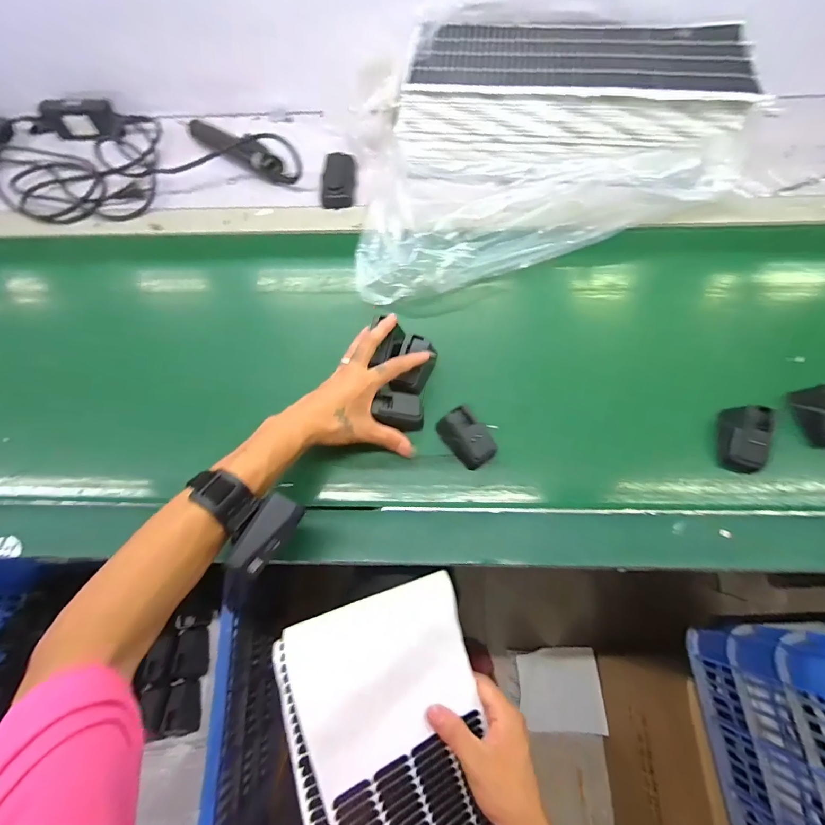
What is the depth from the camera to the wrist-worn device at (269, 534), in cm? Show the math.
Opposite edges: (290, 499), (238, 572)
Physical size parallel to the image plane ≈ 7.6 cm
Size in pixels = √((290 − 238)² + (572 − 499)²) = 90 px
Focal length ≈ 410 px
Depth = focal length × physical size / size in pixels = 410 × 7.6 / 90 = 34.6 cm
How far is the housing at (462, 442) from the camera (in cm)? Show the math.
Opposite edges: (446, 413), (488, 461)
Physical size parallel to the image plane ≈ 6.8 cm
Size in pixels = √((488 − 446)² + (461 − 413)²) = 64 px
Depth = focal length × physical size / size in pixels = 410 × 6.8 / 64 = 43.6 cm
